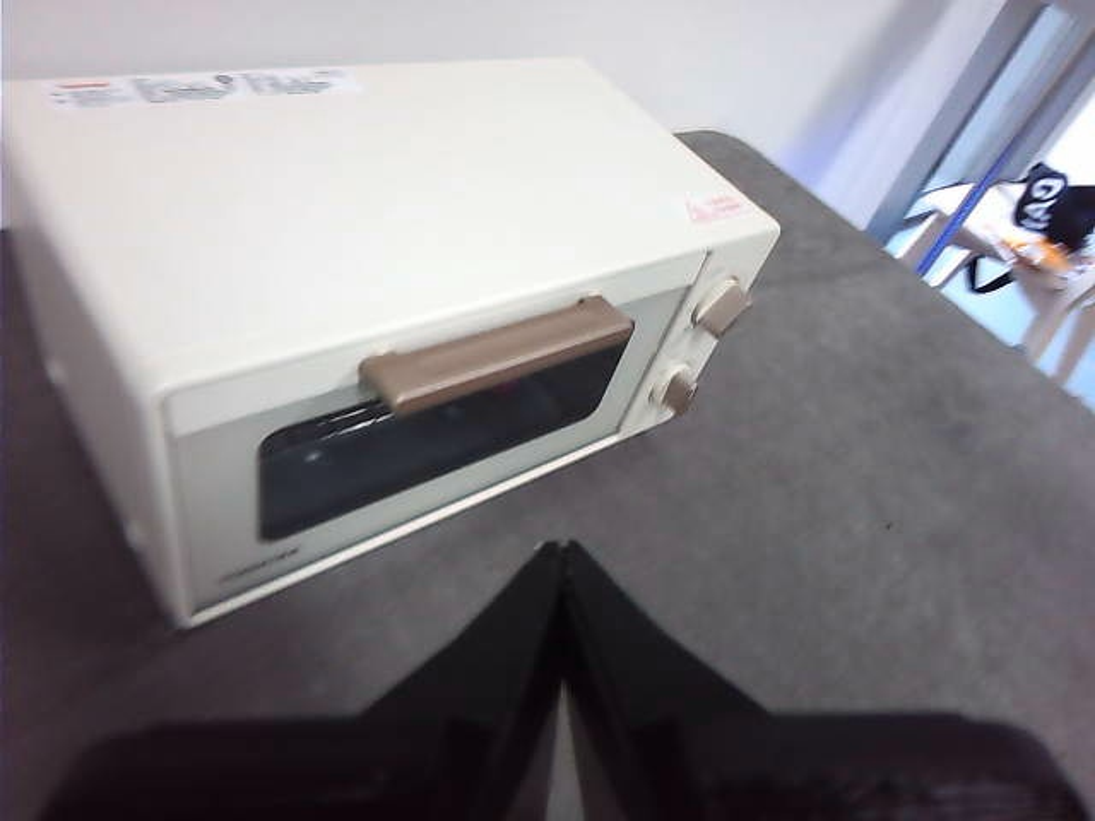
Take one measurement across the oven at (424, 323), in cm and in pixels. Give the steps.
True span ≈ 27.0 cm
Endpoints: (313, 69), (498, 493)
Apparent span = √((498 - 313)² + (493 - 69)²) = 463 px
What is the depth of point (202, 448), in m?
0.305
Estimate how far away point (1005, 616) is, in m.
0.581
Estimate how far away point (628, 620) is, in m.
0.100
